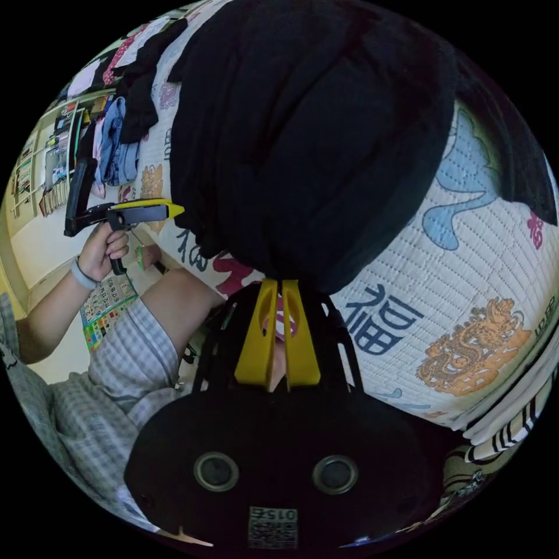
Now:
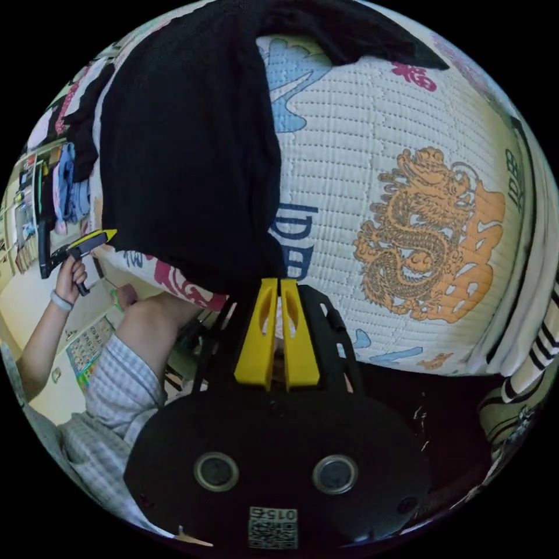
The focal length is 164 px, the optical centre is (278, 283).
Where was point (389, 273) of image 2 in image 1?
[438, 365]
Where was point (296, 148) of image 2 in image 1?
[438, 265]
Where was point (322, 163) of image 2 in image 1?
[447, 286]
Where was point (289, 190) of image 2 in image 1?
[413, 295]
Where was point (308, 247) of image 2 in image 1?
[399, 336]
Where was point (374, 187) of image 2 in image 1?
[465, 315]
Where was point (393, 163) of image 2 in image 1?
[484, 304]
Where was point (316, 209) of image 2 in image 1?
[422, 316]
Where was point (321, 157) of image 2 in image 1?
[449, 281]
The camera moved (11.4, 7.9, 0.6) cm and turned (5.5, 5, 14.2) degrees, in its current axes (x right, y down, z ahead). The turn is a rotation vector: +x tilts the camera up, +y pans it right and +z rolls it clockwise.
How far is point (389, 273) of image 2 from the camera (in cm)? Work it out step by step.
Same point in image 1: (438, 365)
Lens distortion: too large to triangulate
Estimated depth ≈ 14.5 cm
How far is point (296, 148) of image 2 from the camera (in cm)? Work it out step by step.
Same point in image 1: (438, 265)
Lens distortion: too large to triangulate
Estimated depth ≈ 11.7 cm
